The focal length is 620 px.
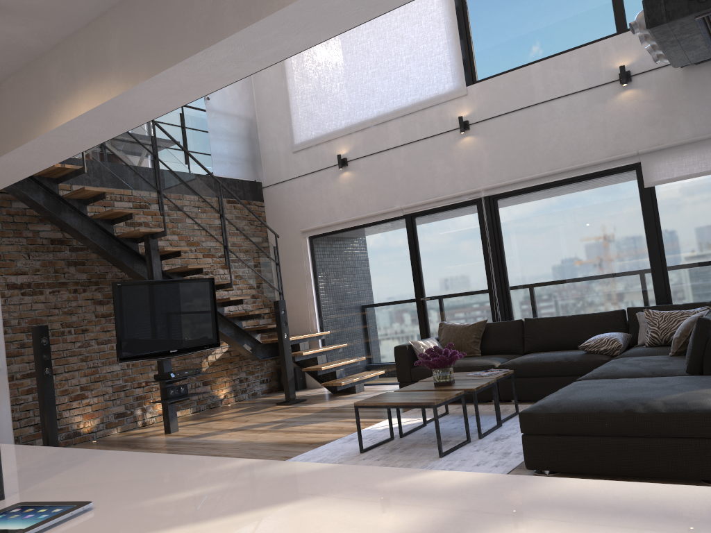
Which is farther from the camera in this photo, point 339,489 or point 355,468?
point 355,468

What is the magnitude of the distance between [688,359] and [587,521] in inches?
136

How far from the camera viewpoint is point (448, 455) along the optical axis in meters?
3.89

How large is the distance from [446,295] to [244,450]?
10.7 ft

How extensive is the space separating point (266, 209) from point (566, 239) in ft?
13.8

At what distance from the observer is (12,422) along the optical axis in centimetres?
568

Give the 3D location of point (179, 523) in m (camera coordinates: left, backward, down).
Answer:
(0.28, -0.96, 0.39)

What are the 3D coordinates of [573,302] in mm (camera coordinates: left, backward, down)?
(-2247, -6355, 271)

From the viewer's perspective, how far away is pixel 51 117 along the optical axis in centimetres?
349

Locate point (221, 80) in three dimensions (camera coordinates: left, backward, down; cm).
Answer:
(67, -308, -98)

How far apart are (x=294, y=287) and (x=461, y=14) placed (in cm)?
402

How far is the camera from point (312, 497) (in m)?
1.01

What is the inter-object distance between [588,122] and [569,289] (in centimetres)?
169

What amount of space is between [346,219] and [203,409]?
293 centimetres

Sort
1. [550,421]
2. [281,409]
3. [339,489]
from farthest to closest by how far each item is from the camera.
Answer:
[281,409], [550,421], [339,489]

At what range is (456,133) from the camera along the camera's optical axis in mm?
6975

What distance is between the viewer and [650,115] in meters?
5.80

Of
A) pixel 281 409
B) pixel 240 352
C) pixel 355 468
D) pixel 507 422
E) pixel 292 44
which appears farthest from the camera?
pixel 240 352

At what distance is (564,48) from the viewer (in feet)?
20.7

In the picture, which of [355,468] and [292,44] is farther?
[292,44]

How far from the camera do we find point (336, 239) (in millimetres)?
8115

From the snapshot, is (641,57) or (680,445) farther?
(641,57)

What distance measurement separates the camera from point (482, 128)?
679cm
